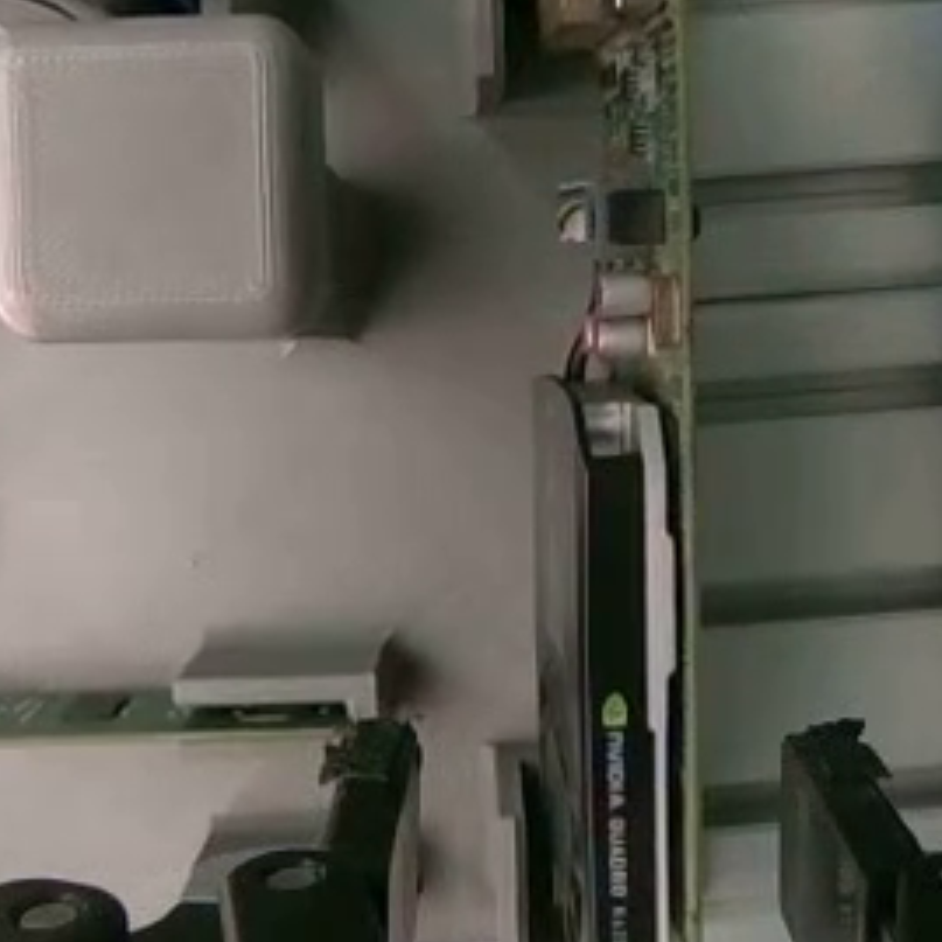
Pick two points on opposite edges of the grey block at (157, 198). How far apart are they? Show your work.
True size ≈ 2.8 cm
Edge pixels: (152, 21), (161, 339)
Apparent size = √((161 - 152)² + (339 - 21)²) = 318 px
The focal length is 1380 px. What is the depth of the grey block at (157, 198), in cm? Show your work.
Distance from the camera = focal length × true size / apparent size = 1380 × 2.8 / 318 = 12.2 cm
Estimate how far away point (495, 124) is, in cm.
26.4
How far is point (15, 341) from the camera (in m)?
0.263
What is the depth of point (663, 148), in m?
0.190
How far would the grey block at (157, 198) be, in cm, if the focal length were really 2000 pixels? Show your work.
Distance from the camera = focal length × true size / apparent size = 2000 × 2.8 / 318 = 17.6 cm
